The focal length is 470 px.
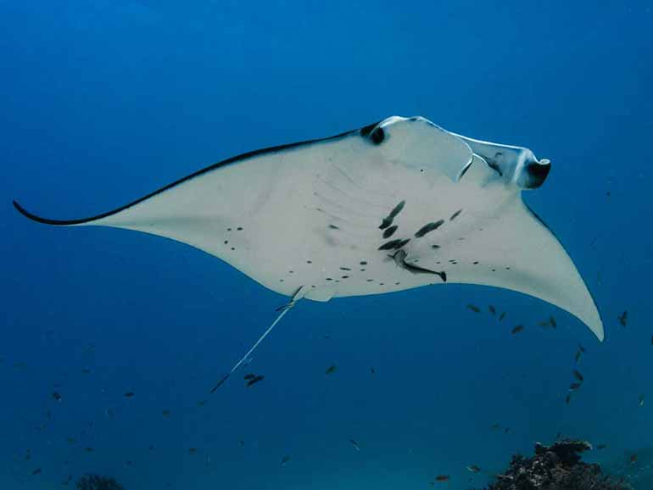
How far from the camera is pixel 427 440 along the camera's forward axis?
2267 centimetres

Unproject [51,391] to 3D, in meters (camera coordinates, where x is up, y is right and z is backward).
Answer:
(-6.12, -11.51, -19.53)

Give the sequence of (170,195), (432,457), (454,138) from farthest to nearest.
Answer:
1. (432,457)
2. (170,195)
3. (454,138)

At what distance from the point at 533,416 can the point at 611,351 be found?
4.82m

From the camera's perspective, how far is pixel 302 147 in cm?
243

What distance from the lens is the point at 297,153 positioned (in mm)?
2467

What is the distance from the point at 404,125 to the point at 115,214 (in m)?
1.65

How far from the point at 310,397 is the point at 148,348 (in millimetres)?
7710

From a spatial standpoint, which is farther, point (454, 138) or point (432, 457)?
point (432, 457)

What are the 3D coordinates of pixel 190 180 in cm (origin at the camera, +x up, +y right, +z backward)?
(36, -76, -260)

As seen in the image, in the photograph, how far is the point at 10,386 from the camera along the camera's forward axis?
18.8 metres

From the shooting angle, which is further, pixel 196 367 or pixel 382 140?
pixel 196 367

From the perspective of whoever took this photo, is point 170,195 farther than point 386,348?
No

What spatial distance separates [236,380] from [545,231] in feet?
60.6

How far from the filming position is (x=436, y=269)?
360 cm

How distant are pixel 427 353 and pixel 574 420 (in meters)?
7.42

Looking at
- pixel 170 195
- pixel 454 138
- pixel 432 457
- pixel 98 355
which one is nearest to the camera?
pixel 454 138

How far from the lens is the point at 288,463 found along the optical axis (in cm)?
2358

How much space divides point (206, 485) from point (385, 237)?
2338 centimetres

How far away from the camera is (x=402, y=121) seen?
220 cm

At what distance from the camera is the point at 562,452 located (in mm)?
5035

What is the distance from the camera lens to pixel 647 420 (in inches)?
845

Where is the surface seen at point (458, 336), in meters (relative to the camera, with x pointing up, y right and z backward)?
(-3.62, 5.19, -18.39)
